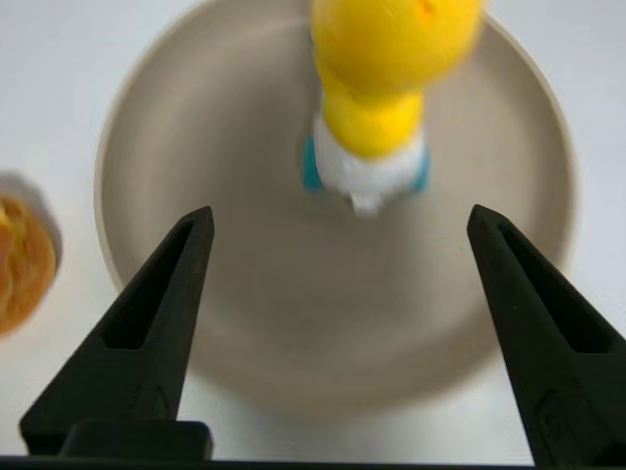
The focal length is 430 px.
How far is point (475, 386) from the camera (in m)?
0.206
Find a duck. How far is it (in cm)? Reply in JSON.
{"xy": [377, 111], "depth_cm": 14.8}
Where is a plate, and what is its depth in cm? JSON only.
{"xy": [247, 313], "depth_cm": 20.9}
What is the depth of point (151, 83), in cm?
21.8
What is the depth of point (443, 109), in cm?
23.6
